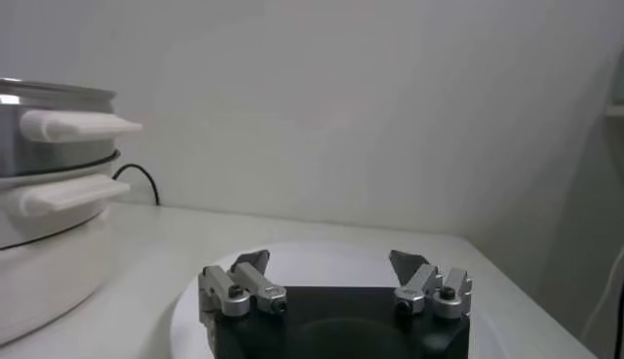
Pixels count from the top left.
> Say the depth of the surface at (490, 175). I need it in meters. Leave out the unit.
0.624
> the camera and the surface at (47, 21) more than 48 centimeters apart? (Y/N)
Y
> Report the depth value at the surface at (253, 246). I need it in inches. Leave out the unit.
20.3
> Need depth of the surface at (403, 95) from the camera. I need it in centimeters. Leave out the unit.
59.8
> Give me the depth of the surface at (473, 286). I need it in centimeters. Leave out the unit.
45.1
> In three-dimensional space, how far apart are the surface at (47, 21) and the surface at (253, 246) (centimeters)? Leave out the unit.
58.5
